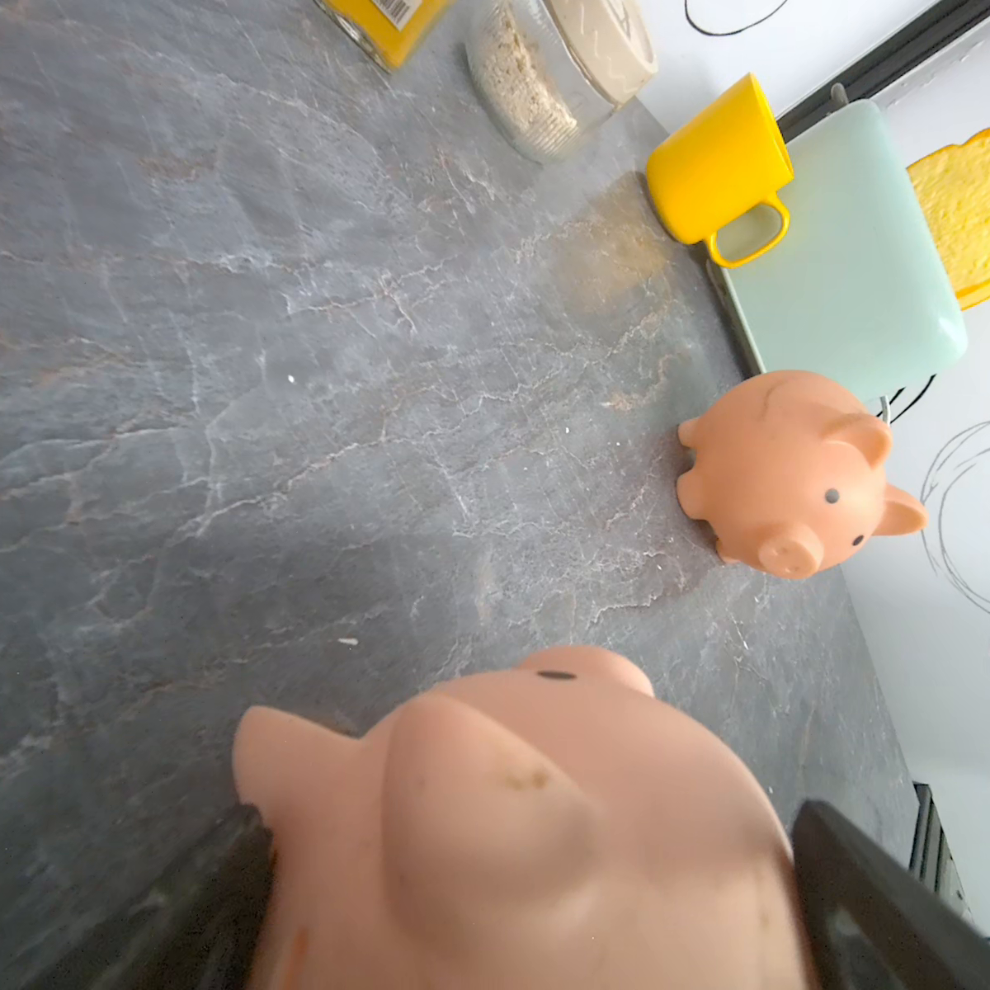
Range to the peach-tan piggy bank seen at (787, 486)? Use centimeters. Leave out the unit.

28.8

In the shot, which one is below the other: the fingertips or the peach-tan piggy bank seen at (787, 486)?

the fingertips

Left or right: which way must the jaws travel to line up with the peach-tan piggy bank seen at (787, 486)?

right

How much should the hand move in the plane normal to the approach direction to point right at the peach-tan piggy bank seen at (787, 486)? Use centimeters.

13.6 to the right, 3.6 down

